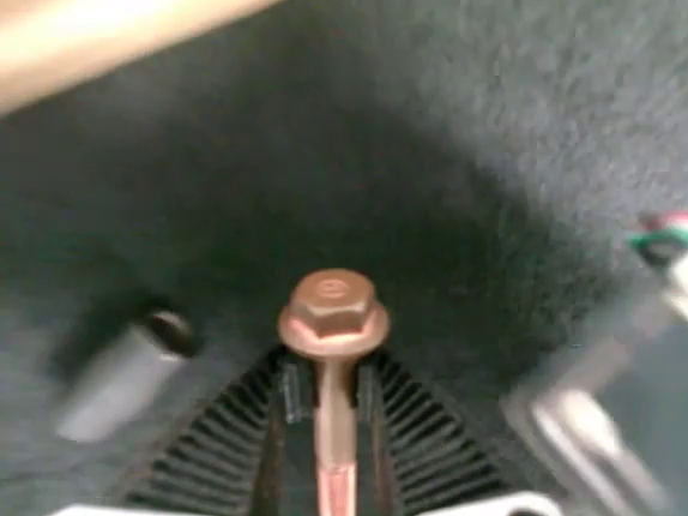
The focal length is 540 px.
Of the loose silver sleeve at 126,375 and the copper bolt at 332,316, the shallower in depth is the copper bolt.
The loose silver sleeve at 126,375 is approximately 2 cm in width.
